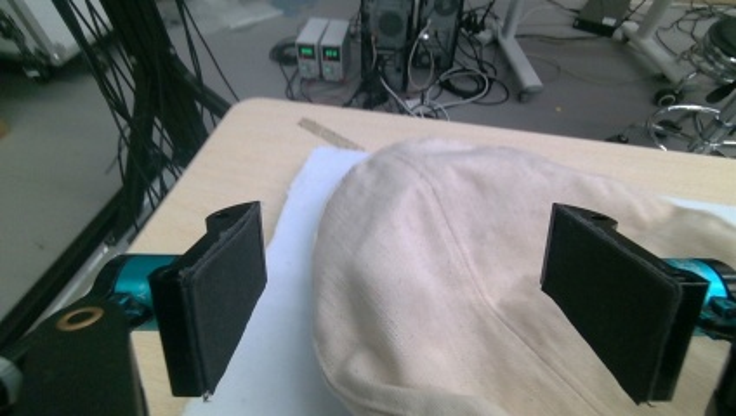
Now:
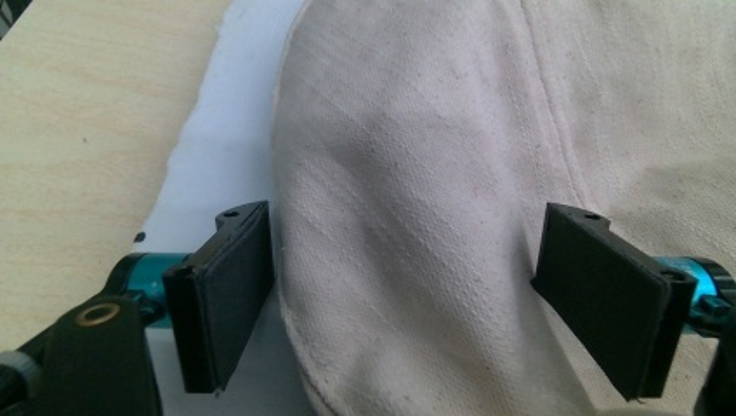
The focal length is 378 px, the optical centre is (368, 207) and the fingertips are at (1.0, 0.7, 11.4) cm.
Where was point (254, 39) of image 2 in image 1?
[307, 199]
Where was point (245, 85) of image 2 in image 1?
[300, 227]
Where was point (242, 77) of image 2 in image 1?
[299, 222]
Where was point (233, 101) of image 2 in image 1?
[293, 237]
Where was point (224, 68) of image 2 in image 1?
[289, 216]
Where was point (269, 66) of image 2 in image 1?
[313, 216]
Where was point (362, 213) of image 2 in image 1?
[350, 294]
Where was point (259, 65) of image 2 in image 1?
[308, 214]
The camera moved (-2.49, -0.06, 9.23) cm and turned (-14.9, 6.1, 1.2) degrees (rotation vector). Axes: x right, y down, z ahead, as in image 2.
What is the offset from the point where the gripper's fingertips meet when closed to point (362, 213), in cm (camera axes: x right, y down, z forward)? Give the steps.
In image 1: (350, 294)
Lens distortion: small
Corrected for the turn = (350, 294) rotated by (14.9, -6.1, -1.2) degrees = (311, 195)
Disparity in x = 311 − 362 = -51 px
Pixels from centre = 311 − 368 = -57 px
Depth = (focal length × move right − pixels from centre × move ahead) ÷ disparity = (378 × (-2.49) − (-57) × 9.23) ÷ (-51) = (-941.22 − (-526.11)) ÷ (-51) = -415.11 ÷ (-51) = 8.1 cm
Right of the camera = (x − centre x) × depth ÷ focal length = (362 − 368) × 8.1 ÷ 378 = -0.1 cm
Down from the camera = (y − centre y) × depth ÷ focal length = (213 − 207) × 8.1 ÷ 378 = 0.1 cm
Offset = (right, down, depth) − fingertips = (-0.1, 0.1, 8.1) − (1.0, 0.7, 11.4) = (-1.1, -0.6, -3.3) cm
Would the fingertips close on that exact spot? maybe
